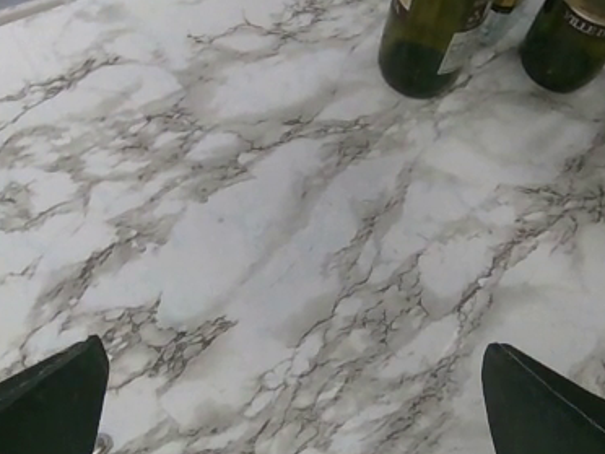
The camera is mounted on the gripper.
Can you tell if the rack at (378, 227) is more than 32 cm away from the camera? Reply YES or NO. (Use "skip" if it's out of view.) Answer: skip
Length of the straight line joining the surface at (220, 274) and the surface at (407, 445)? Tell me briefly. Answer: ~18.0 cm
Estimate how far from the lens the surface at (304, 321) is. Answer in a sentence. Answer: The surface at (304, 321) sits about 45.8 cm away.
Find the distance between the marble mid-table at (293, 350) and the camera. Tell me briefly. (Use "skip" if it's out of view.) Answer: Close to 44.7 cm.
